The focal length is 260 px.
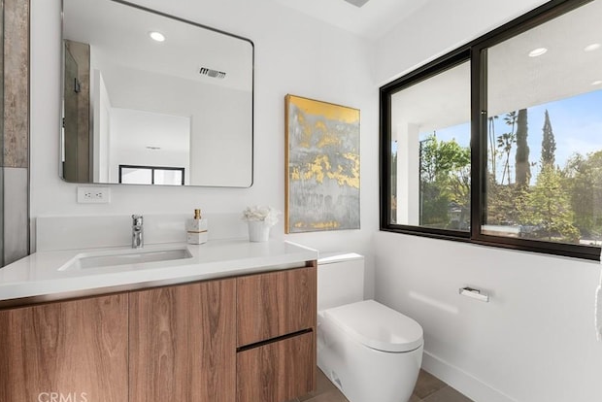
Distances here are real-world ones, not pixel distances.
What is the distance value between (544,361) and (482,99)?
1.34 metres

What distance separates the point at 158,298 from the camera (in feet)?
3.12

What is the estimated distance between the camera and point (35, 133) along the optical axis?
1.20m

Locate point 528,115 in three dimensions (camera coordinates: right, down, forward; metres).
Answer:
(1.15, -0.43, 1.33)

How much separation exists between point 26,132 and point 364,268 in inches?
81.8

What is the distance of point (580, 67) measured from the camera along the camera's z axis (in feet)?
3.82

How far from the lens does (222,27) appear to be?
62.3 inches

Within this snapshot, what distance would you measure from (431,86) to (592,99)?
878 millimetres

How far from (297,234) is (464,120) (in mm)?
1278

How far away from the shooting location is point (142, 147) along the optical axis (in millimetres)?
1376

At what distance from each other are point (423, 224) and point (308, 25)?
1.62 metres

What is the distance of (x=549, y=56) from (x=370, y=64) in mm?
1149

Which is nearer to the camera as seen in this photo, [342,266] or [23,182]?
[23,182]

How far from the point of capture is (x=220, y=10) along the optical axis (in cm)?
157

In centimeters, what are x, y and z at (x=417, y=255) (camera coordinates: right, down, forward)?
(78, 37, 177)

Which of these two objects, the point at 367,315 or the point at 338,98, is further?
the point at 338,98

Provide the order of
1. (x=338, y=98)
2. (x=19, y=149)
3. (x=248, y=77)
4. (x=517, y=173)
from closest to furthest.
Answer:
1. (x=19, y=149)
2. (x=517, y=173)
3. (x=248, y=77)
4. (x=338, y=98)

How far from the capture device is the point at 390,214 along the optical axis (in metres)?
2.12

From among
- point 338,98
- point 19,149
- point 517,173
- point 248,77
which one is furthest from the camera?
point 338,98

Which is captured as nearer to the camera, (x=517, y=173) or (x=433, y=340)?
(x=517, y=173)

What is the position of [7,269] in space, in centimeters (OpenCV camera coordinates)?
(-102, 24, 92)

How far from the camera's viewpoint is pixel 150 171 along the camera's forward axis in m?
1.38

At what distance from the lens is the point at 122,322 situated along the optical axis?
35.1 inches
